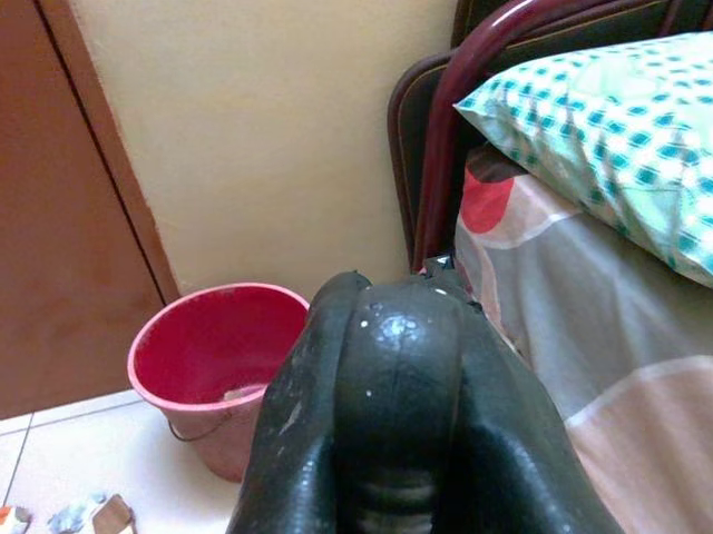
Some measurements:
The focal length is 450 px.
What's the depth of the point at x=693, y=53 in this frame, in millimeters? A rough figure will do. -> 475 mm
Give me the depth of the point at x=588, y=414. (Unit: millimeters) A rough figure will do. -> 480 mm
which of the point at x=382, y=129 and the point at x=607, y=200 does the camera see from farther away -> The point at x=382, y=129
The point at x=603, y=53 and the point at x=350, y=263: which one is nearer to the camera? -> The point at x=603, y=53
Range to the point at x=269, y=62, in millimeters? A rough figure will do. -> 661 mm
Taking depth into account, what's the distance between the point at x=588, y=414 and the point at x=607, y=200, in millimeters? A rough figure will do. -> 223 mm
